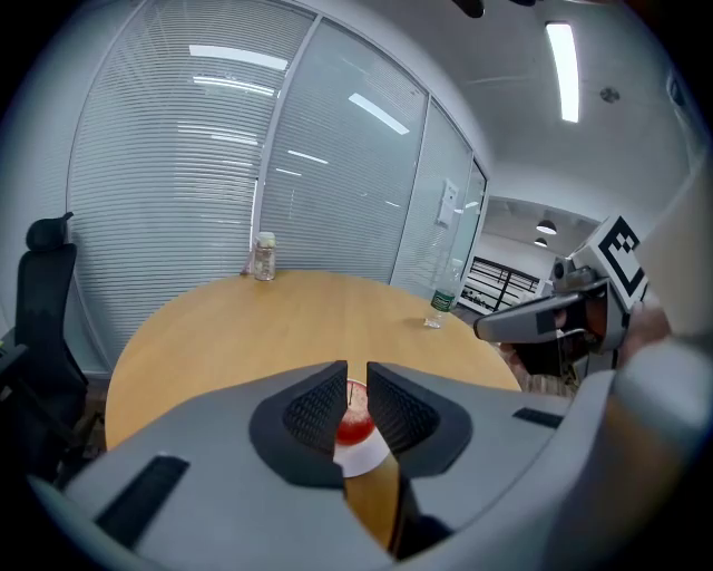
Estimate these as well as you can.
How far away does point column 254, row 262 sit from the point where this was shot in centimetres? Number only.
56.2

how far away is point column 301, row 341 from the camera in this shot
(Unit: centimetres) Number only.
33.7

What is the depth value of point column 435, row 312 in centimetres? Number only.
48.4

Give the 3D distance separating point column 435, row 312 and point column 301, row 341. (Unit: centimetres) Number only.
38.7

